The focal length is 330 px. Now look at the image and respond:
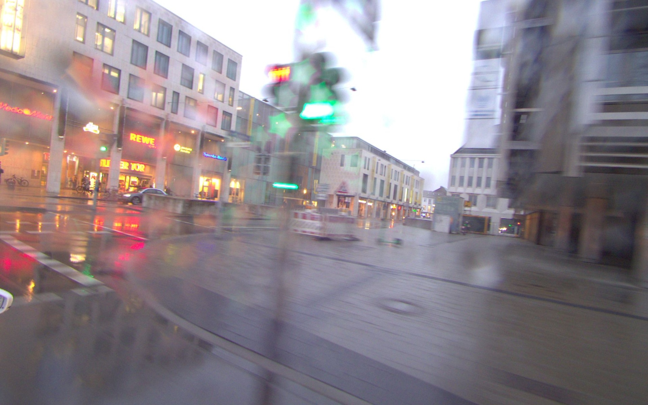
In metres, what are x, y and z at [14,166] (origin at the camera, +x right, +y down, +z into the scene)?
(-30.49, -4.27, 32.63)

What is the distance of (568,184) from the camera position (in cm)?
1276

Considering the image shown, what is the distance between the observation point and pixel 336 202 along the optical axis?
72.7 m

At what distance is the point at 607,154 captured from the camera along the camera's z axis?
349 inches

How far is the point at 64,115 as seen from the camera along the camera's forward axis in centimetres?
3011

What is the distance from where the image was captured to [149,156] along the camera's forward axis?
41211 millimetres

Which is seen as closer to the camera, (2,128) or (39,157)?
(2,128)

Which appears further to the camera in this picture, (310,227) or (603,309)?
(310,227)

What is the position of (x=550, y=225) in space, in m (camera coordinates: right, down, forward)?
(19.80, 1.21, 29.33)

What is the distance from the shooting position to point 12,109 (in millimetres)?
27611

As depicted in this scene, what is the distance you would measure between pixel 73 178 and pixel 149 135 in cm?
987

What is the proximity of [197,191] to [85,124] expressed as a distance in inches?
539

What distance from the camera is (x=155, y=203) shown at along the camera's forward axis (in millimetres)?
19216

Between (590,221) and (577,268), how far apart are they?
481 centimetres

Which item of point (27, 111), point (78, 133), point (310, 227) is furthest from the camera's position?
point (78, 133)

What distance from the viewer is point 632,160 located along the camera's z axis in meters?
9.41

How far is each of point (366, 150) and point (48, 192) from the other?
5430cm

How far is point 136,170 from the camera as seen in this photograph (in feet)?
138

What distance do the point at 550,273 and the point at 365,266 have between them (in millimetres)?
6680

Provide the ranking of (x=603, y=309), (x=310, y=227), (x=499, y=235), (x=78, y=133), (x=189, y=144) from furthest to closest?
(x=499, y=235)
(x=189, y=144)
(x=78, y=133)
(x=310, y=227)
(x=603, y=309)

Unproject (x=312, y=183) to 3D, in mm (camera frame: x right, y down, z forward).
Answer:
(-669, -1347, 16581)

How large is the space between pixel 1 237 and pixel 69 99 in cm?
3054

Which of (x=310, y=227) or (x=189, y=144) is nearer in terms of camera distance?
(x=310, y=227)
